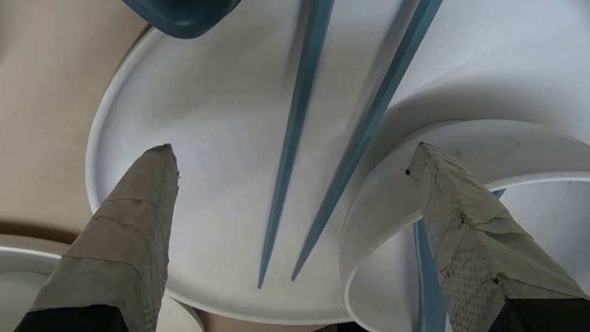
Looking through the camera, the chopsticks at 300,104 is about 6.4 inches away.
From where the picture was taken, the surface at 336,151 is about 7.5 inches away.
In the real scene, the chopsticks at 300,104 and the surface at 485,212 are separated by 3.2 inches, point to point.
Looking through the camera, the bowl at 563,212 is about 7.8 inches away.
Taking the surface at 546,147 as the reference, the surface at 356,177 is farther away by 2.4 inches.
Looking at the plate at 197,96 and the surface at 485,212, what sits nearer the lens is the surface at 485,212.
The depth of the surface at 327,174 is 7.9 inches.
